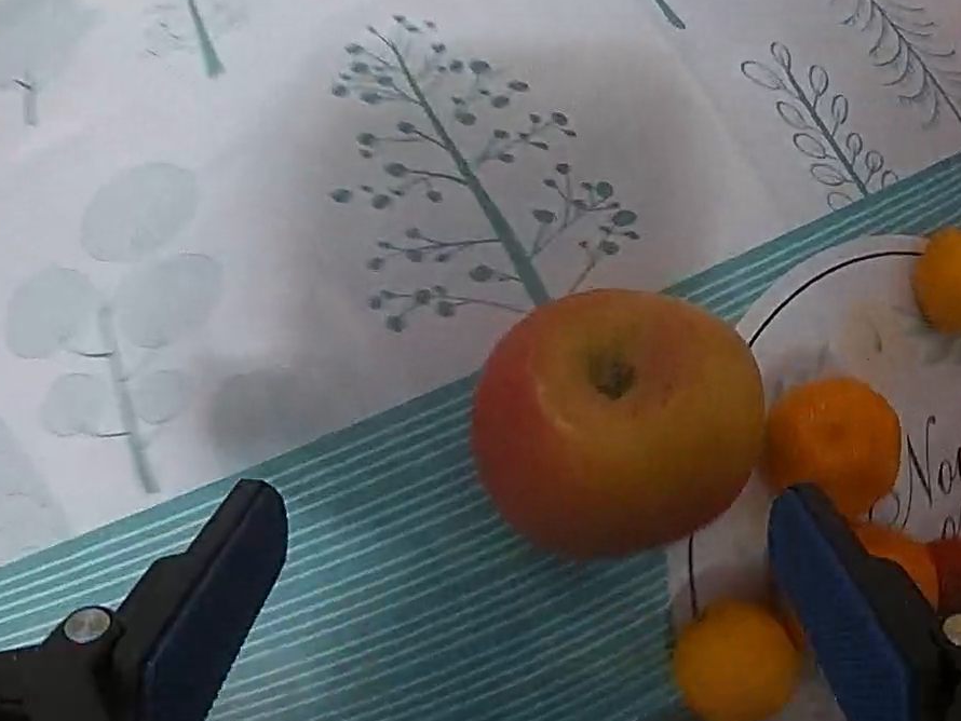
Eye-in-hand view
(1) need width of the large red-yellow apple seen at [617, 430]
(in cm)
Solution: 6.2 centimetres
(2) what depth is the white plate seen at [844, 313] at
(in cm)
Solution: 20.1 centimetres
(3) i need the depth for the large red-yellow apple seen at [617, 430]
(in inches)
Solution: 5.0 inches
